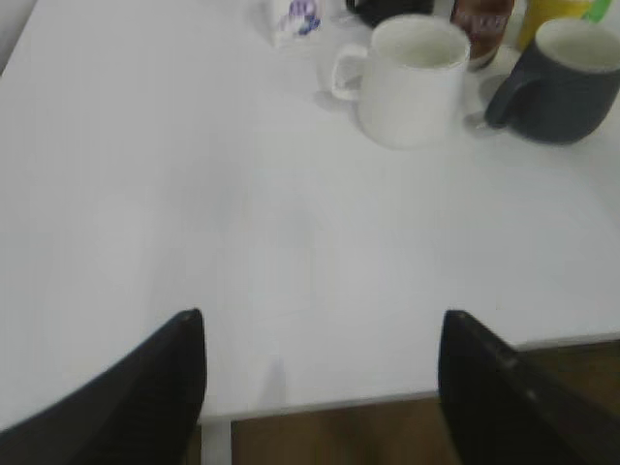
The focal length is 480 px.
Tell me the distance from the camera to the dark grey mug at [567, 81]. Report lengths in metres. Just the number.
0.392
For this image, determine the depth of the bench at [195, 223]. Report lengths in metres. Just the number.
0.382
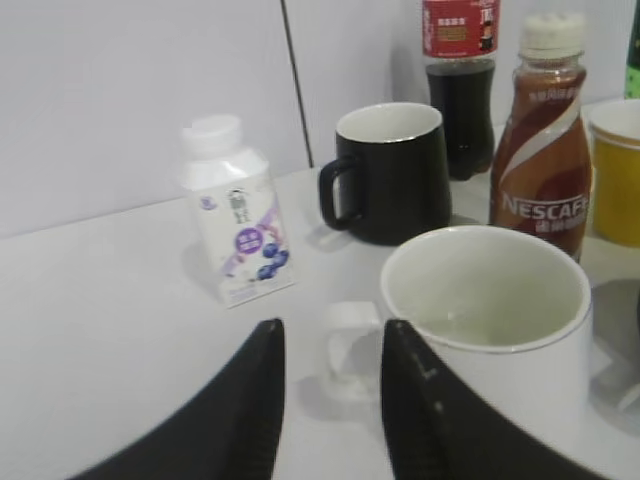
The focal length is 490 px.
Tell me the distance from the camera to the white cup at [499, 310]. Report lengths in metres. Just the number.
0.241
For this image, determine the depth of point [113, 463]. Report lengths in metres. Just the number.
0.064
